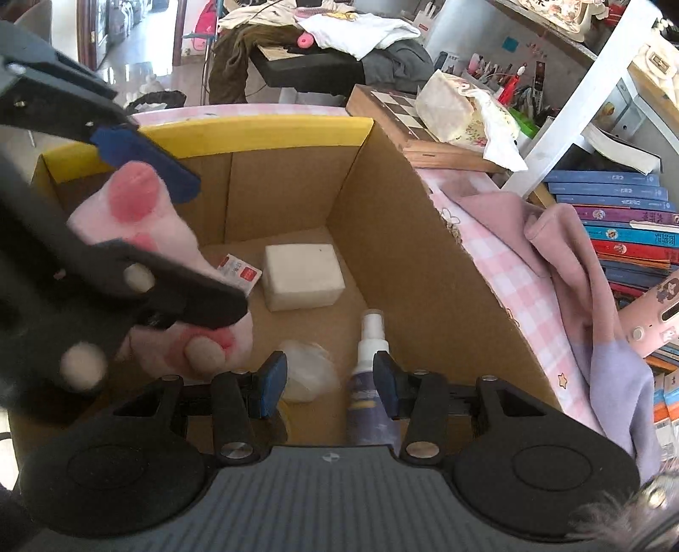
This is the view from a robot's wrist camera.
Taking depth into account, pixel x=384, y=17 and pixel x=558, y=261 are 0.969 m apart.
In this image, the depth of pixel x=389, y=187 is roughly 0.200 m.
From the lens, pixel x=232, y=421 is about 0.066 m away.
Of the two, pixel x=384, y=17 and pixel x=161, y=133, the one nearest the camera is pixel x=161, y=133.
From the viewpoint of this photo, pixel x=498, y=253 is 0.361 m away.
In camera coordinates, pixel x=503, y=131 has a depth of 0.306 m.
